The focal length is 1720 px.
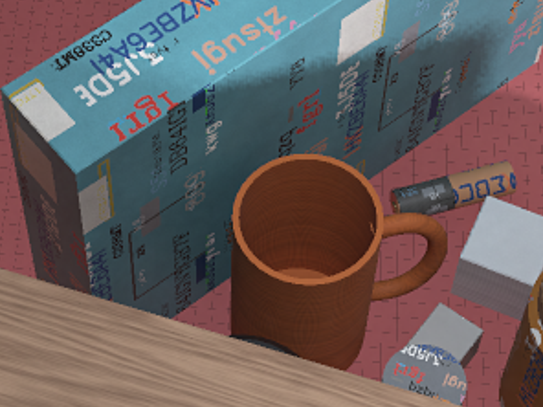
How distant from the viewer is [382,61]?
32.40 inches

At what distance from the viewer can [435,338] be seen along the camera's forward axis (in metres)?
0.85

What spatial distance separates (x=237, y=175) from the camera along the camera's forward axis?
80.5 centimetres

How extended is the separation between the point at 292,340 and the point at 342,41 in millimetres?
144

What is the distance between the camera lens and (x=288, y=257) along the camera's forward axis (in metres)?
0.88

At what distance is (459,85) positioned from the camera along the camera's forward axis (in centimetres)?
91.1

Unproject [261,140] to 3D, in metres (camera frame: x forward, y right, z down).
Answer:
(0.795, -0.005, -0.029)

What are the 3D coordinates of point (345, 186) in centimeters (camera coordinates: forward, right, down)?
(80.6, 3.5, -0.8)

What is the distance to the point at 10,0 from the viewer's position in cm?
97.6

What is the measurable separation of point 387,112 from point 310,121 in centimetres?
6.9

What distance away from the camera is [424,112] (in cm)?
90.6

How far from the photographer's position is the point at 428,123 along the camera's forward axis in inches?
36.24
